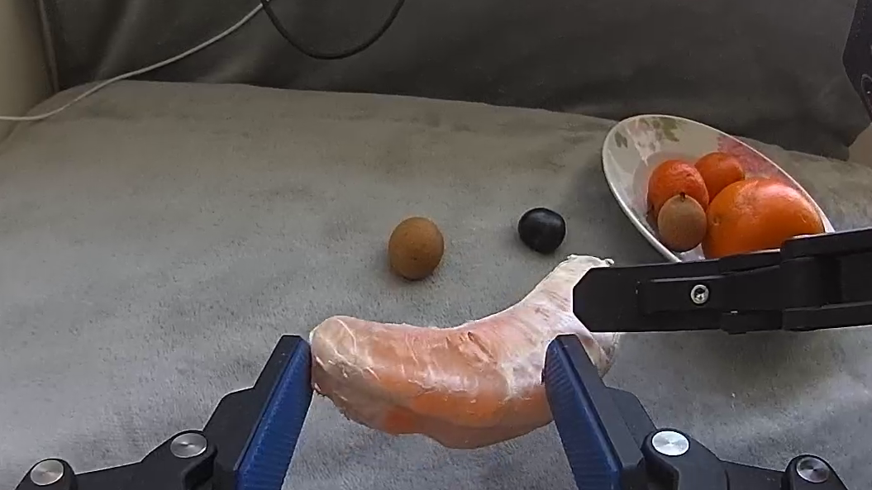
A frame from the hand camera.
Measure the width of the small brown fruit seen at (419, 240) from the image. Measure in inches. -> 1.0
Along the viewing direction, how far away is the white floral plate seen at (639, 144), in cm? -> 30.6
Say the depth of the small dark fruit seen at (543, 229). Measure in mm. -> 245
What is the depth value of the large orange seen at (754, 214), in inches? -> 8.3
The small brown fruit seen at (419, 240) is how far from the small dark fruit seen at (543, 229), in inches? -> 2.5
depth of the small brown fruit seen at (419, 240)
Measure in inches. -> 8.7
